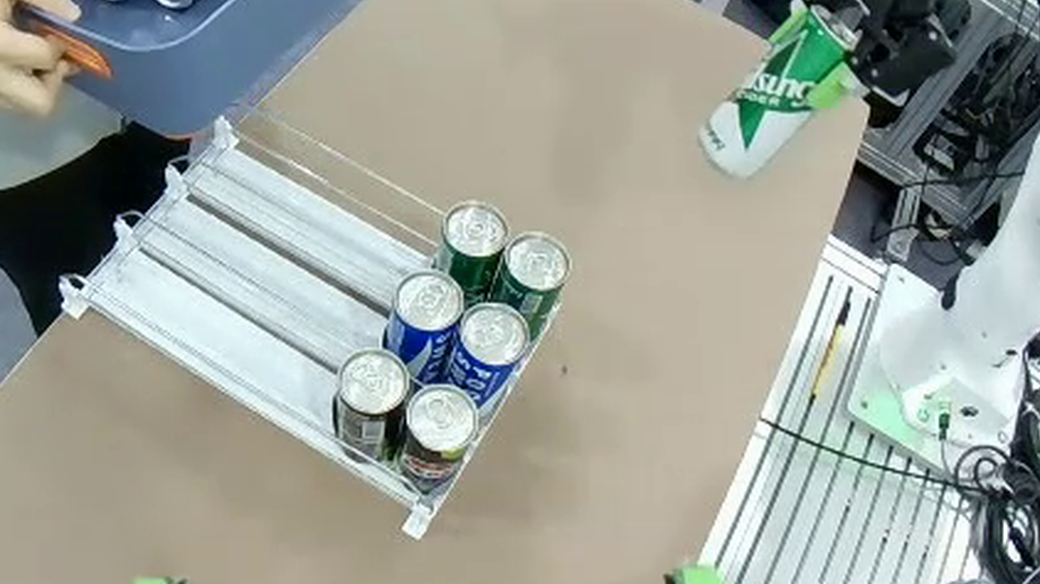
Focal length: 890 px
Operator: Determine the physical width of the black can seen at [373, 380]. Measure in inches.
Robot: 2.0 in.
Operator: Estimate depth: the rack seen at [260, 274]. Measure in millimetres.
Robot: 796 mm.
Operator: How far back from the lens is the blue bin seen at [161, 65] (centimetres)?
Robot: 52.5 cm.
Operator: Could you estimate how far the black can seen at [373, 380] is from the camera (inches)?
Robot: 25.0 in.
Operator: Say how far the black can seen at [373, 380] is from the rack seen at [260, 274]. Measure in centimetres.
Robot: 21.5 cm.
